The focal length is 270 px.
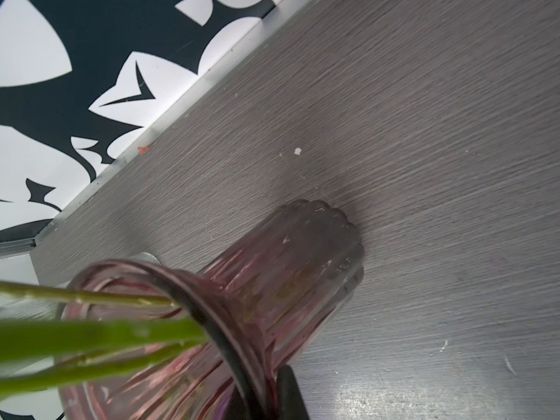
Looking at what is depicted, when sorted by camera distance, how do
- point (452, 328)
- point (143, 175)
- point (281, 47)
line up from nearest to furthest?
point (452, 328) → point (281, 47) → point (143, 175)

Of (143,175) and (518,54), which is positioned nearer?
(518,54)

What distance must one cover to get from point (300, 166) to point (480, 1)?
0.174 meters

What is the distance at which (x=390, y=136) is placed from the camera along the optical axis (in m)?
0.243

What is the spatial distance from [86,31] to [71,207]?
0.394m

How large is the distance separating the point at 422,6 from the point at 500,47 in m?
0.064

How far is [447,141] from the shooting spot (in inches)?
8.80

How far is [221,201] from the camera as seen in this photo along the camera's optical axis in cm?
33.6

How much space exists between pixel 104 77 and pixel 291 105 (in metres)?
0.208

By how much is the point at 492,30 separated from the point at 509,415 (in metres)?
0.276

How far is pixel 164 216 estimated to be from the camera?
38.6 cm

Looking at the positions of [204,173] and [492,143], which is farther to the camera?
[204,173]

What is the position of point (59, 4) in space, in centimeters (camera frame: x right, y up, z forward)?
(-17.7, 15.3, 21.6)

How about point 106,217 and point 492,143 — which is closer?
point 492,143

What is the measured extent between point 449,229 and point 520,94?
99 millimetres

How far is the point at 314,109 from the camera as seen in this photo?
27.2 centimetres

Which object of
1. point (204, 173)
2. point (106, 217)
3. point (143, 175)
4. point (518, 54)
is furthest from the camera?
point (106, 217)

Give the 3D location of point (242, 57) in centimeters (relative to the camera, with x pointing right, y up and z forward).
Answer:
(-4.3, 15.9, 30.9)

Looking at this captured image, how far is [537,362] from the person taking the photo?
210mm

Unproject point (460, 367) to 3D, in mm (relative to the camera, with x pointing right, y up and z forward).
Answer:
(154, -126, 233)

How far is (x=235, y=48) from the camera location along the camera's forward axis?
0.317 m

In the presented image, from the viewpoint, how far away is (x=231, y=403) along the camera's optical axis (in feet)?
0.233

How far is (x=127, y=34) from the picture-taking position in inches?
10.32
